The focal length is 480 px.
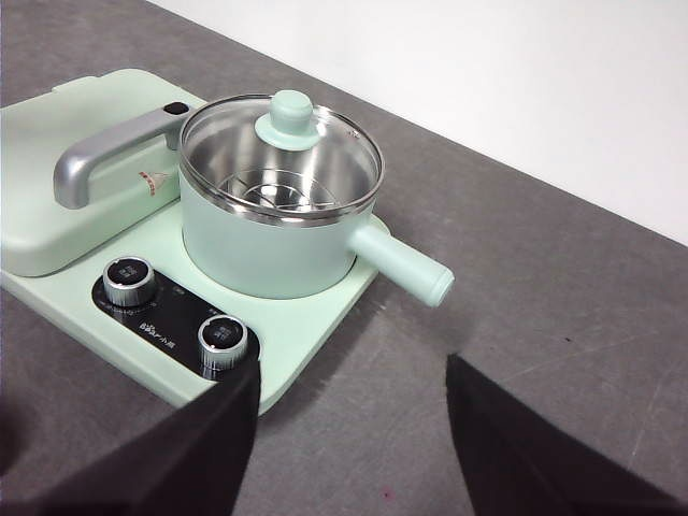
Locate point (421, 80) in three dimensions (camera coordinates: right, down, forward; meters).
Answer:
(0.104, -0.266, 0.733)

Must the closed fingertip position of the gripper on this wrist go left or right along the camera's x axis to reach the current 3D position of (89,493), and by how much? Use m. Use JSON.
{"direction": "left", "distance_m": 0.038}

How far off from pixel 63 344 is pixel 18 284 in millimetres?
60

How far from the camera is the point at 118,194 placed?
15.04 inches

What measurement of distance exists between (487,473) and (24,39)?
2.782 ft

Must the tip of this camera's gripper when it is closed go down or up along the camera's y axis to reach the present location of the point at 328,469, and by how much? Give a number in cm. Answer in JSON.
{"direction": "down", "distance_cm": 12.6}

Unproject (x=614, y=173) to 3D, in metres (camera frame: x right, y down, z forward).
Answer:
(0.364, -0.115, 0.679)

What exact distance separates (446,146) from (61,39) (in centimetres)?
58.7

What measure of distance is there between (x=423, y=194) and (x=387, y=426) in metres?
0.332

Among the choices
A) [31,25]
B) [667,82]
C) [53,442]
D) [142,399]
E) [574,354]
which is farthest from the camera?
[31,25]

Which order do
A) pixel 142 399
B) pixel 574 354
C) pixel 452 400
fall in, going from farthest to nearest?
pixel 574 354, pixel 142 399, pixel 452 400

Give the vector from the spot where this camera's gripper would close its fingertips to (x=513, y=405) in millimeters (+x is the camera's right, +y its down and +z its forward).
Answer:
(30, -1, -29)

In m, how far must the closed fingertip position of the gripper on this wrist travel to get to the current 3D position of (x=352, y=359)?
0.311

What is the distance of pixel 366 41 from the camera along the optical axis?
742mm

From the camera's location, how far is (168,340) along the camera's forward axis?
337mm

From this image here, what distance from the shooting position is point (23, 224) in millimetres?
340

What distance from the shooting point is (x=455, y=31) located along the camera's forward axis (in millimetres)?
677

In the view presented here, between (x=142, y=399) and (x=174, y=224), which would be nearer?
(x=142, y=399)

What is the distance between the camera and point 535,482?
74 mm

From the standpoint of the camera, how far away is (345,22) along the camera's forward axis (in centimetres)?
74.1

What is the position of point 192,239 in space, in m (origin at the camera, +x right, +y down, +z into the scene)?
(-0.125, -0.013, 0.379)

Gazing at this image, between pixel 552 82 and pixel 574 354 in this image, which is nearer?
pixel 574 354

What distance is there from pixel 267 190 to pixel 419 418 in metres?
0.230

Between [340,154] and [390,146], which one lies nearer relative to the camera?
[340,154]

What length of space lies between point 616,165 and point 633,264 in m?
0.146

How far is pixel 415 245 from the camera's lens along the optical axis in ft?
1.824

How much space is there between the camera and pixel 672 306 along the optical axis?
1.892ft
